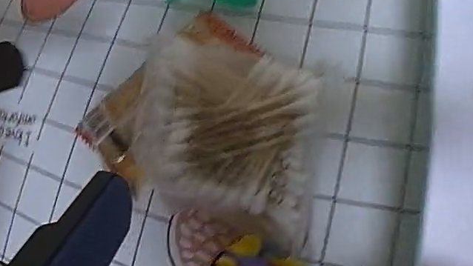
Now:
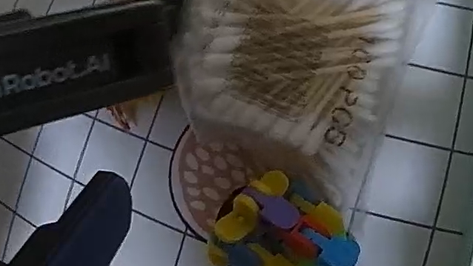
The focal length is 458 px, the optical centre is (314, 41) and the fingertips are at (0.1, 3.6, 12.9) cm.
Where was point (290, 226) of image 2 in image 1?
out of view
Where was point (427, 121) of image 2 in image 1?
[380, 187]
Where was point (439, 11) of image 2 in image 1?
[385, 91]
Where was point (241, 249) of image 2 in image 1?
out of view
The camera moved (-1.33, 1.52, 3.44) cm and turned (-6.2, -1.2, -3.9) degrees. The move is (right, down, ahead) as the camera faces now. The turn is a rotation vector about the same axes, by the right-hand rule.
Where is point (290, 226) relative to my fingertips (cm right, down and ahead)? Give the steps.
Match in image 1: out of view, so can't triangulate
Estimated depth ~ 12.7 cm
Right of the camera ~ -0.7 cm
Down from the camera ~ 5.5 cm
From the fingertips = (right, down, depth) - fingertips = (-0.7, 5.5, 12.7) - (0.1, 3.6, 12.9) = (-0.8, 1.9, -0.2) cm
Between the fingers? maybe
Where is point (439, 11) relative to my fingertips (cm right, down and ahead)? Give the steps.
Match in image 1: (385, 91)
Lens distortion: small
Corrected for the turn = (385, 91) rotated by (6.2, 1.2, 3.9) degrees = (392, 46)
Shift in x = 392 - 439 = -47 px
Pixels from centre = 392 - 314 = 78 px
Depth = (focal length * move right - pixels from centre * move ahead) / shift = (458 * (-1.33) - 78 * 3.44) / (-47) = (-609.14 - 268.32) / (-47) = -877.46 / (-47) = 18.7 cm
Right of the camera ~ 5.3 cm
Down from the camera ~ -1.3 cm
From the fingertips = (right, down, depth) - fingertips = (5.3, -1.3, 18.7) - (0.1, 3.6, 12.9) = (5.2, -4.9, 5.8) cm
Between the fingers? no
